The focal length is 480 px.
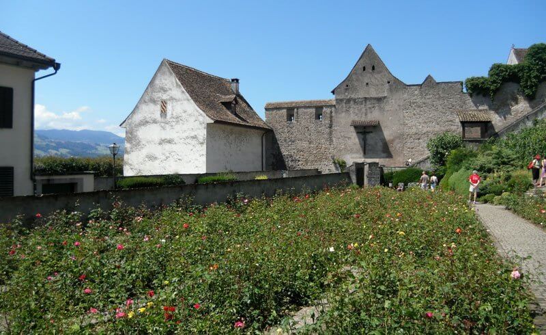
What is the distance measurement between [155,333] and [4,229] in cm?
525

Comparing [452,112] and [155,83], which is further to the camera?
[452,112]

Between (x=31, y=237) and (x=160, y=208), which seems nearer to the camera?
(x=31, y=237)

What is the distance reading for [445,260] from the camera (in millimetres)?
6078

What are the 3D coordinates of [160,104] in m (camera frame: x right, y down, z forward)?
(-7.29, -4.10, 30.88)

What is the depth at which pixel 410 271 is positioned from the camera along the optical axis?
5.63 metres

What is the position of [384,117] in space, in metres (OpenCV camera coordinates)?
(8.97, -3.98, 38.25)

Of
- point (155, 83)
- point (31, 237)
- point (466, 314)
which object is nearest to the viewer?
point (466, 314)

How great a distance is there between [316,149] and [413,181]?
9.96 meters

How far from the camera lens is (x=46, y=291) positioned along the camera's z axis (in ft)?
18.5

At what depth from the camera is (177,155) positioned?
30.1 metres

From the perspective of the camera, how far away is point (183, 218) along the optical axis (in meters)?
11.1

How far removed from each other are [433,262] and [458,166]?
78.2 ft

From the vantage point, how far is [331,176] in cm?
2583

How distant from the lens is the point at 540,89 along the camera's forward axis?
112ft

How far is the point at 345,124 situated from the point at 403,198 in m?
23.8

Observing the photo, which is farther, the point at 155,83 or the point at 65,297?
the point at 155,83

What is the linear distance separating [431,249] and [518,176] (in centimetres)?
1479

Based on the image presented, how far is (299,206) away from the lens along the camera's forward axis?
45.5 feet

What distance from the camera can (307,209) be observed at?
44.0 feet

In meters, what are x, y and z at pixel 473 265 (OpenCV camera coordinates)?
(2.36, 1.15, 5.60)

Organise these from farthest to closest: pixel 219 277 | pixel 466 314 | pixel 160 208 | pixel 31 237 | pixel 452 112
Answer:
pixel 452 112
pixel 160 208
pixel 31 237
pixel 219 277
pixel 466 314

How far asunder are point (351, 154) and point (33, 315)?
3536cm
